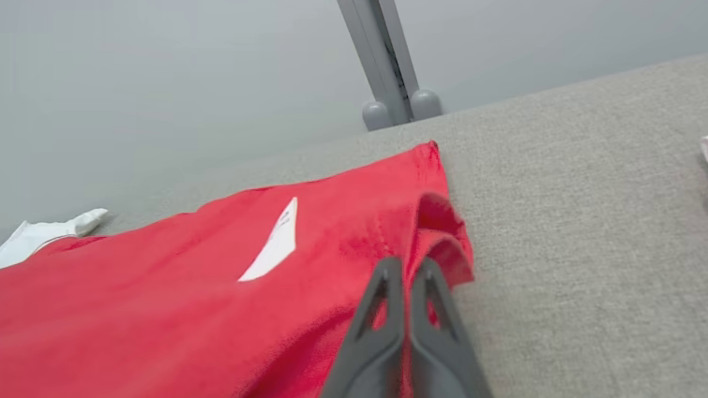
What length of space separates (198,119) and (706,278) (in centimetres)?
67.8

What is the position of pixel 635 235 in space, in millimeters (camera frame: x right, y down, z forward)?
(128, 16, 193)

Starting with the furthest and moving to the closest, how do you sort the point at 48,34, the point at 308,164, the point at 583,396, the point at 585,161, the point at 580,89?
the point at 48,34 > the point at 308,164 > the point at 580,89 > the point at 585,161 > the point at 583,396

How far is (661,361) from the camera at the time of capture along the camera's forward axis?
14.9 cm

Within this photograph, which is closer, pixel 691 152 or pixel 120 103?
pixel 691 152

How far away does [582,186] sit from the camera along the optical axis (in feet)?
0.75

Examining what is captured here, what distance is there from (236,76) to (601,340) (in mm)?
603

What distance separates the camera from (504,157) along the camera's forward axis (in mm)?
275

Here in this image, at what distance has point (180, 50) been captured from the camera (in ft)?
2.15

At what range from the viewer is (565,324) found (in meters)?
0.17

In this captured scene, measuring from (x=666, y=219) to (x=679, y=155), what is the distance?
0.05 meters

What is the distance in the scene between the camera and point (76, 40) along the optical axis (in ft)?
2.19

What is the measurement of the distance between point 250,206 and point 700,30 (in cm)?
56.1

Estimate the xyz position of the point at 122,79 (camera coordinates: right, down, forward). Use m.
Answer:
(-0.317, -0.164, 0.693)

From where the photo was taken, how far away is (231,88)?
26.65 inches

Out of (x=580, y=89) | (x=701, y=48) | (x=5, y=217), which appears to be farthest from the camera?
(x=5, y=217)

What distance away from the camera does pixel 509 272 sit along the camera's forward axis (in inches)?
8.00

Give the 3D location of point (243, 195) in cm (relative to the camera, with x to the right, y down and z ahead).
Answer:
(-7.5, -0.2, 33.0)

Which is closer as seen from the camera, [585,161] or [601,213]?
[601,213]

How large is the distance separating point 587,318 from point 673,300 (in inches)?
1.36

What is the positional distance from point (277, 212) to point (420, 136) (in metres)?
0.12

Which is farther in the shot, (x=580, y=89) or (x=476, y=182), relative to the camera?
(x=580, y=89)

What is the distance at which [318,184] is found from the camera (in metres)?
0.32
